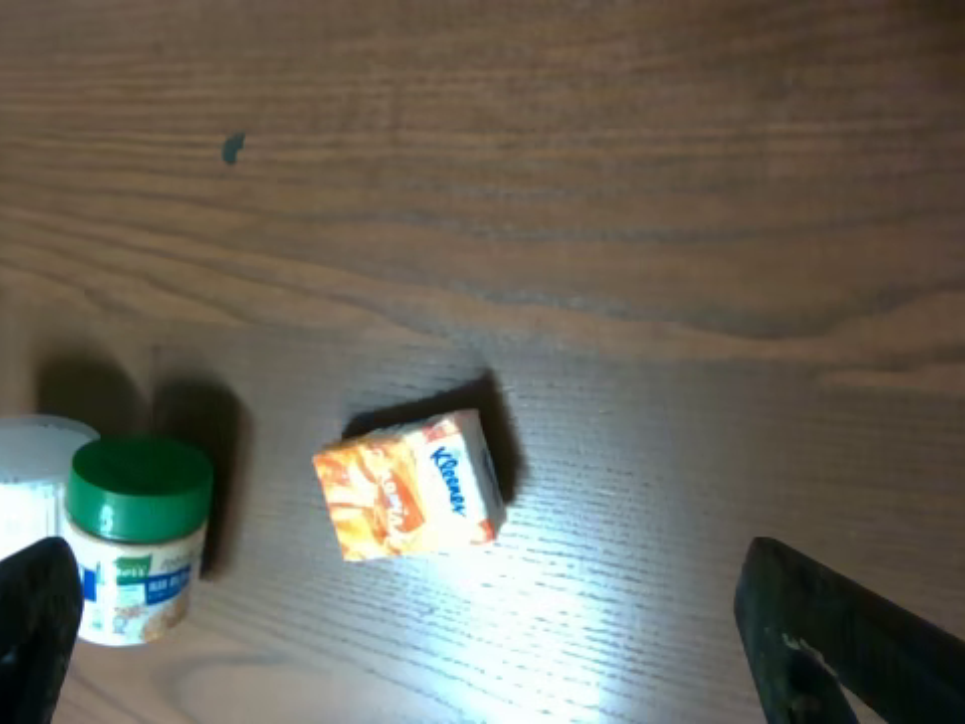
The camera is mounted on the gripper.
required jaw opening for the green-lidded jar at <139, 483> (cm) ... 6
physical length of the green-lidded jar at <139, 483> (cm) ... 10
